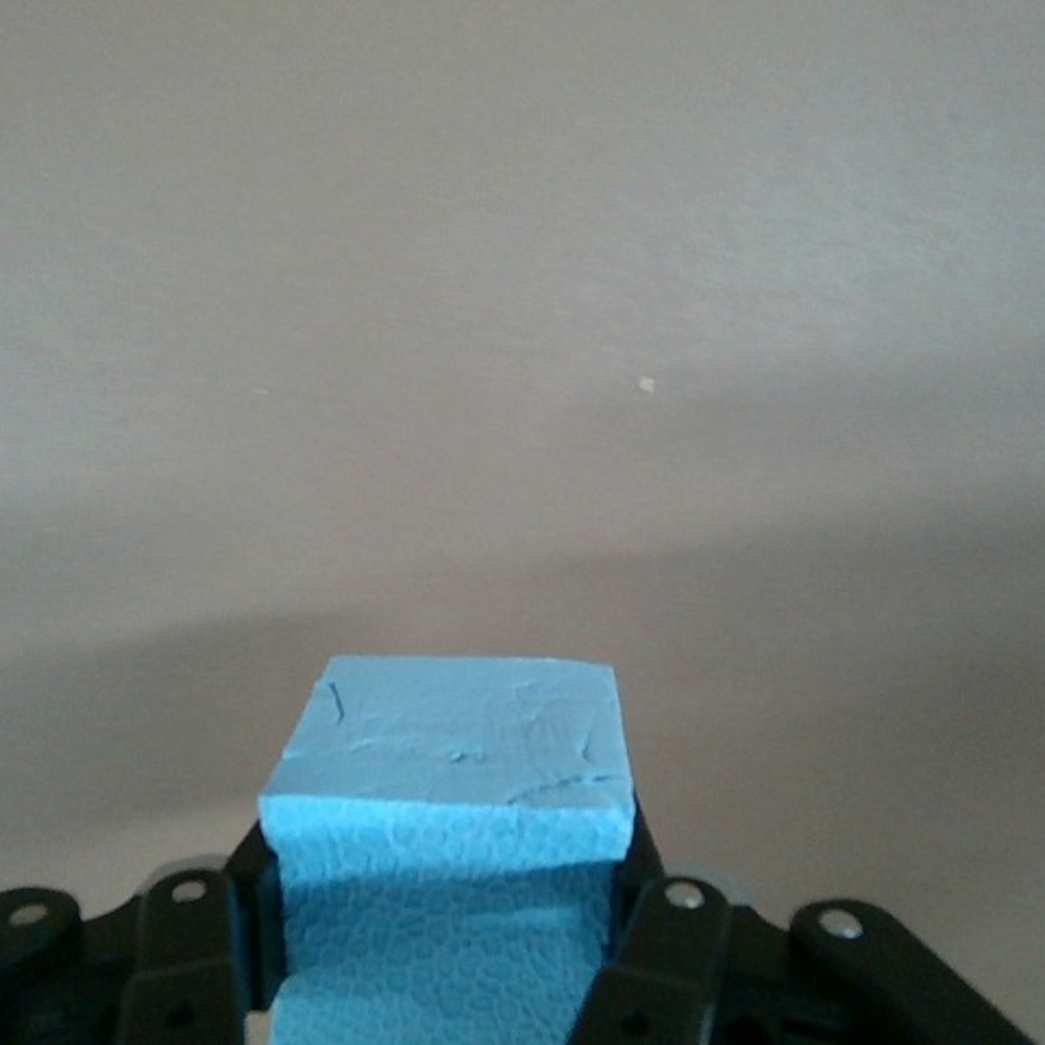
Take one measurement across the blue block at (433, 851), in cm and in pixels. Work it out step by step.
Physical size ~ 5.0 cm
Edges: (275, 851), (625, 851)
Size in the image = 625 - 275 = 350 px
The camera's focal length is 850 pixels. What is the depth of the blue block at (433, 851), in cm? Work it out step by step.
Depth = focal length * physical size / size in the image = 850 * 5.0 / 350 = 12.1 cm
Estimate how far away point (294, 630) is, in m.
0.330
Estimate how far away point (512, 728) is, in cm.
13.6
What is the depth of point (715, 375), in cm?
33.7
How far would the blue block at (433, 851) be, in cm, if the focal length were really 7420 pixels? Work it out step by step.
Depth = focal length * physical size / size in the image = 7420 * 5.0 / 350 = 106.0 cm
